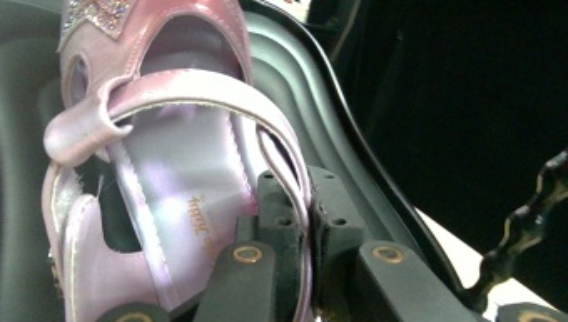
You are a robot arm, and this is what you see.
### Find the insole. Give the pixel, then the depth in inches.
(199, 217), 4.8 in

